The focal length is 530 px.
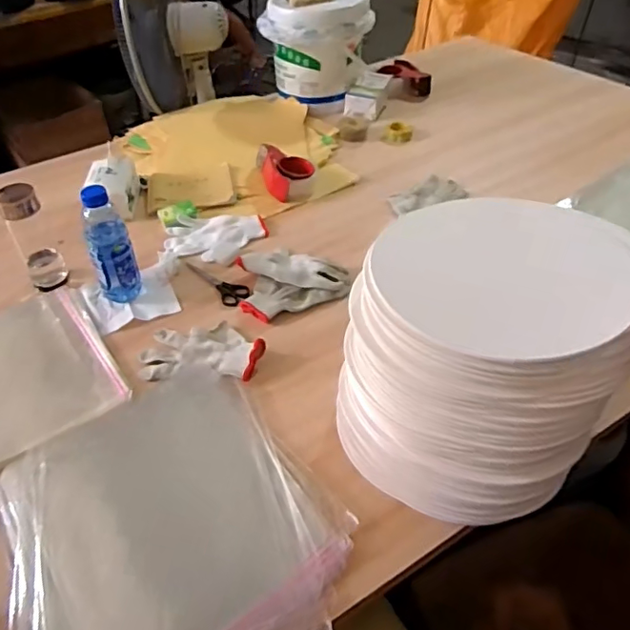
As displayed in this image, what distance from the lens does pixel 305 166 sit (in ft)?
3.626

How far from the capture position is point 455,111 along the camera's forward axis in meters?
1.375

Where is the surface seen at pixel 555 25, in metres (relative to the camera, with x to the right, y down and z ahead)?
(0.947, -1.156, 2.239)

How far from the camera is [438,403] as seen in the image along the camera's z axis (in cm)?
53.7

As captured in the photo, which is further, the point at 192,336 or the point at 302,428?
the point at 192,336

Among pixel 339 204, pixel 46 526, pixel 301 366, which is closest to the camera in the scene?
pixel 46 526

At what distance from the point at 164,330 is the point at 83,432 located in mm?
204

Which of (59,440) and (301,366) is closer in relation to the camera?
(59,440)

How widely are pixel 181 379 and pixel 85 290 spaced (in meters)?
0.282

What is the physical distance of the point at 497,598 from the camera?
3.514 ft

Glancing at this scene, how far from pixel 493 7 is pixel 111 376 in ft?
7.210

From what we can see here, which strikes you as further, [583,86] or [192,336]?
[583,86]

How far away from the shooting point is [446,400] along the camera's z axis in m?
0.530

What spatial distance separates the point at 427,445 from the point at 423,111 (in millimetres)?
1057

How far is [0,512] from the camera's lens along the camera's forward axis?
0.617m

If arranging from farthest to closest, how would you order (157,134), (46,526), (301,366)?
1. (157,134)
2. (301,366)
3. (46,526)

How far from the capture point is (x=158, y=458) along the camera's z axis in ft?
2.213

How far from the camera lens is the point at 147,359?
787 mm

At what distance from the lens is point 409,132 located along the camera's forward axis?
4.196ft

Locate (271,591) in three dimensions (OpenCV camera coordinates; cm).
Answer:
(-4.8, 29.3, 56.8)

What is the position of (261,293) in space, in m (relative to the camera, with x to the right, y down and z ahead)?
(-0.091, -0.037, 0.889)

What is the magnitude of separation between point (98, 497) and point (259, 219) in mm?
601

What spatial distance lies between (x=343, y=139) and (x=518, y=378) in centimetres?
92.6
